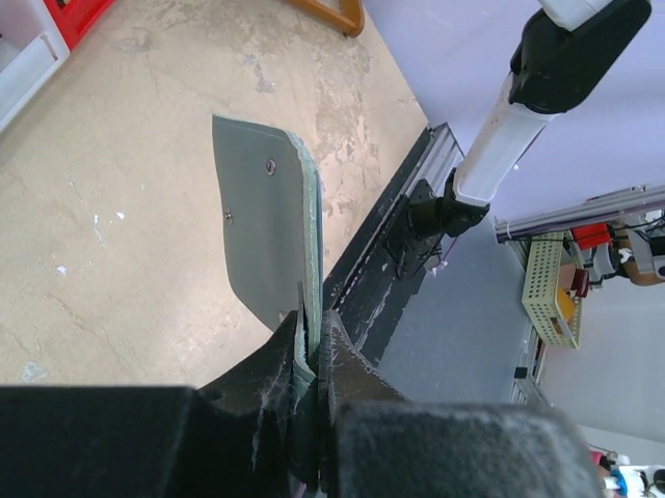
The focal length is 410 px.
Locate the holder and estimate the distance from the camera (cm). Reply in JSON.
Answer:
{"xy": [265, 223], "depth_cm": 16.3}

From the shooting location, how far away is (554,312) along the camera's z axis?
0.97 meters

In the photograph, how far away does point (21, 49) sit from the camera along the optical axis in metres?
0.33

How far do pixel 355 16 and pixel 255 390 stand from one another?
73.7 cm

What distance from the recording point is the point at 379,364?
0.60 meters

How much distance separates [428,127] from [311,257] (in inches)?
31.65

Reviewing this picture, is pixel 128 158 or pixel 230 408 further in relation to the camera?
pixel 128 158

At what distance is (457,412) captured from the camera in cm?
3.3

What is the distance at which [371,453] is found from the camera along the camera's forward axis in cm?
3.1

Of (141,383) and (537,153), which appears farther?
(537,153)

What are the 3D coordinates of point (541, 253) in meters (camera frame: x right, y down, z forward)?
(0.543, 0.003, 1.069)

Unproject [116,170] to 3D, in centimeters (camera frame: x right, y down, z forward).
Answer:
(-21.5, -8.0, 39.1)

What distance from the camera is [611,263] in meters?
1.43

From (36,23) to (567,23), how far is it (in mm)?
444

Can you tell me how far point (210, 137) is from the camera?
18.53 inches

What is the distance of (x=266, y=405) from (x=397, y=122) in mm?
763

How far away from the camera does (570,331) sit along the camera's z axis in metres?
1.00

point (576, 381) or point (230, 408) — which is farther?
point (576, 381)
